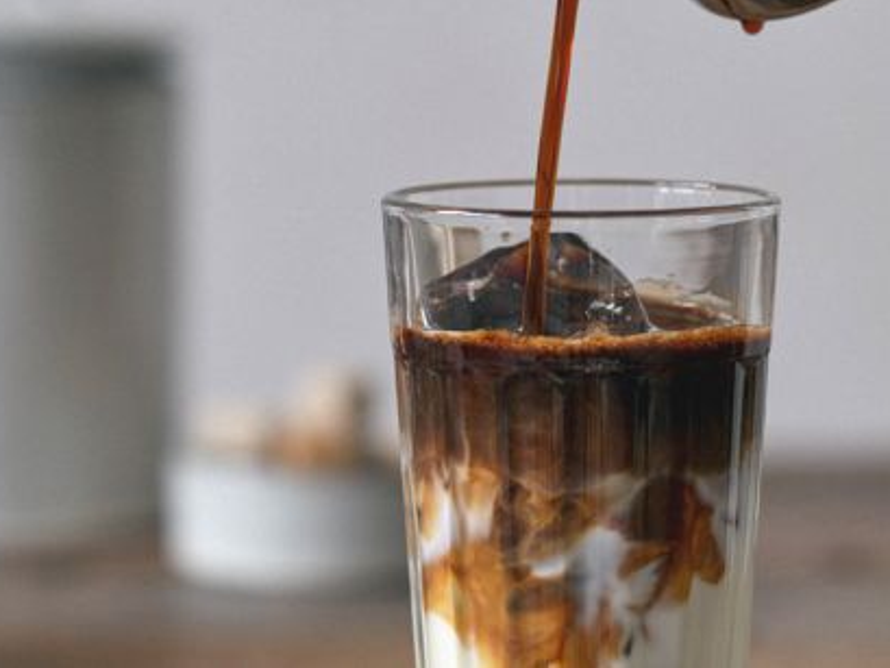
1. Depth check: which is nearer the camera, the small white dish at (283, 525) or the glass rim?
The glass rim
2. Which is the far one, the spot at pixel (597, 364) or the spot at pixel (223, 447)?
The spot at pixel (223, 447)
3. If I'm looking through this camera, how far away is the spot at pixel (695, 523)? A rough figure will do.
652 mm
4. Camera-to-spot at pixel (242, 495) range? A rough figure will do.
909 mm
